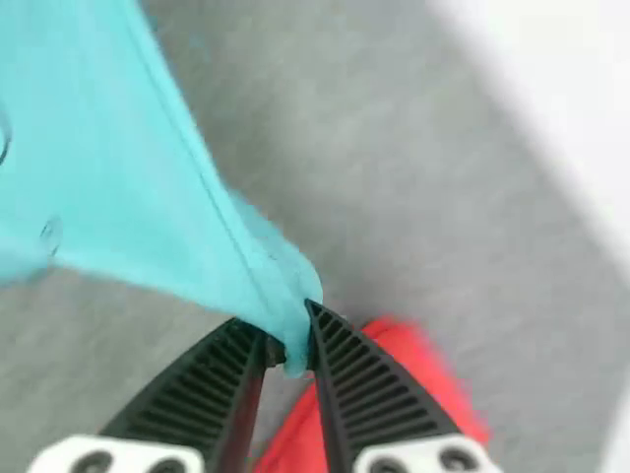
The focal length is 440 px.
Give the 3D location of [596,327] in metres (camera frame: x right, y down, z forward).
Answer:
(0.296, 0.099, 0.485)

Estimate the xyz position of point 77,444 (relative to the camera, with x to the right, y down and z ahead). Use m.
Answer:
(-0.040, 0.033, 0.071)

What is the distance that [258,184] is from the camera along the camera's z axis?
31.2 centimetres

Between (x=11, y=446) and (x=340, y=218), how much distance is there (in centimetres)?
24.5

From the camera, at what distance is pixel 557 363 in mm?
451

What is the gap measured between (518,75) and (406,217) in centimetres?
19.7

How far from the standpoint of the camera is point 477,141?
0.412m

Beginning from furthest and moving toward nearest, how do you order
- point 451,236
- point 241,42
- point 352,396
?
point 451,236
point 241,42
point 352,396

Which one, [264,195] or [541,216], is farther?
[541,216]

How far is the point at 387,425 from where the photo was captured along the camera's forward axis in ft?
0.283

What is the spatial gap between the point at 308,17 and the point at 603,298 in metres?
0.429

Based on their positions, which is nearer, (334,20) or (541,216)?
(334,20)

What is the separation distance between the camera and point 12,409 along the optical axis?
0.786 ft

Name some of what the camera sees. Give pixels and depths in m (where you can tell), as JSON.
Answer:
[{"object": "teal shirt", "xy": [118, 168]}, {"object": "red shirt", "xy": [421, 363], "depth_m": 0.326}]

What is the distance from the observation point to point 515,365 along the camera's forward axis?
0.423m

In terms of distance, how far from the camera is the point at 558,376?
451mm

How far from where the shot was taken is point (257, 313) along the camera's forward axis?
12.2 cm

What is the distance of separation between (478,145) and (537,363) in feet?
0.723
